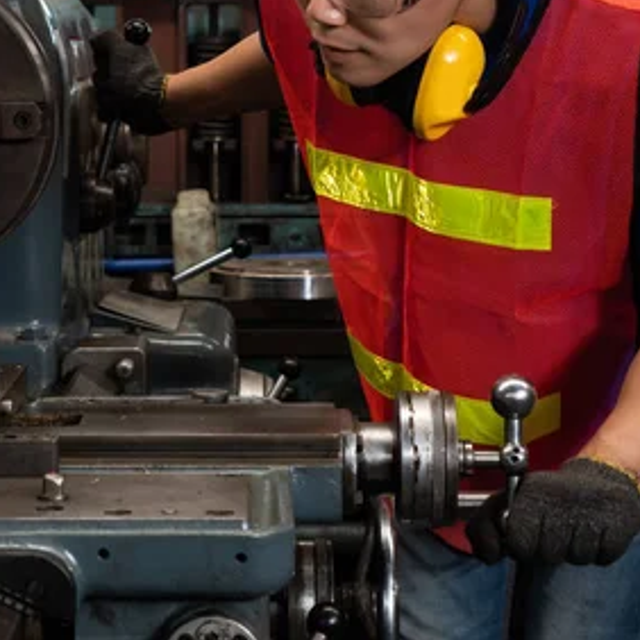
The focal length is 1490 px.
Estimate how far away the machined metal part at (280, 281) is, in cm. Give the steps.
Edges: (211, 274), (331, 274)
Real size ≈ 20.1 cm
Size in pixels = 331 − 211 = 120 px
Depth = focal length × real size ÷ size in pixels = 1490 × 20.1 ÷ 120 = 249.6 cm
